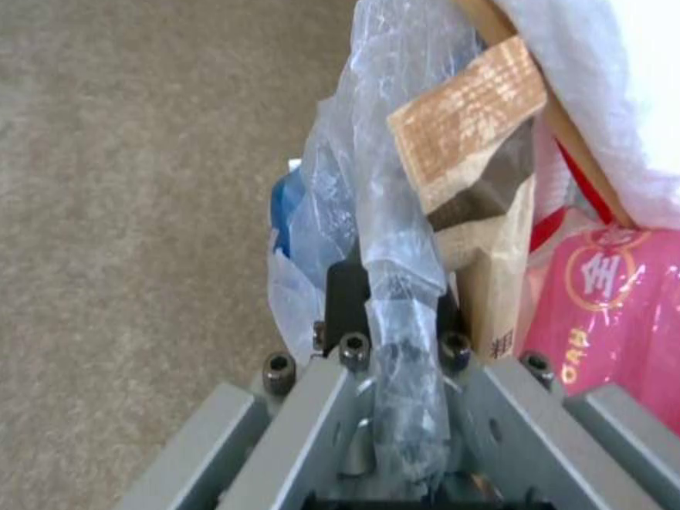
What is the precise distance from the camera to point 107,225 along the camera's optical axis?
35.7 centimetres

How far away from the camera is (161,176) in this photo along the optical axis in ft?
1.253

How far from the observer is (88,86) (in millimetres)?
388

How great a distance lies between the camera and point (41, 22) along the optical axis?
394 mm

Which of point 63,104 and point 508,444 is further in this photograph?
point 63,104

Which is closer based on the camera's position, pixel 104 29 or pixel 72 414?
pixel 72 414

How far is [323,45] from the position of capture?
0.480 m

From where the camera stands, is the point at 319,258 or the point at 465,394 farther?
the point at 319,258

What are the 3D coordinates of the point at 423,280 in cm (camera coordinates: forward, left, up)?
(10.7, -2.4, -0.5)

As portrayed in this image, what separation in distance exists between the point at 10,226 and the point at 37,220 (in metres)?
0.020

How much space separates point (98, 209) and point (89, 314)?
0.252 feet

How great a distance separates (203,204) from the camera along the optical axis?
385 mm

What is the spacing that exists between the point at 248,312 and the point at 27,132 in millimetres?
248

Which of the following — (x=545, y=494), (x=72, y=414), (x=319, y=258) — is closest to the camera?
(x=545, y=494)

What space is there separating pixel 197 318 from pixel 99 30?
26.5cm

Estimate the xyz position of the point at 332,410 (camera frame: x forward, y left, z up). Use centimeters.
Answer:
(8.2, 0.2, -2.5)

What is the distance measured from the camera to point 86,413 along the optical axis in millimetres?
314

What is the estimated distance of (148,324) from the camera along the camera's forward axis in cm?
34.3

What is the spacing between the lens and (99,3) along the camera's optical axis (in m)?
0.416

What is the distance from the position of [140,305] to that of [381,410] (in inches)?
12.40

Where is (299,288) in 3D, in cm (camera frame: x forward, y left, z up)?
(16.6, 1.7, -1.1)

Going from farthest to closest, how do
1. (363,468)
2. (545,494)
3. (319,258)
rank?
(319,258)
(363,468)
(545,494)

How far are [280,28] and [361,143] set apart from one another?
0.402 m
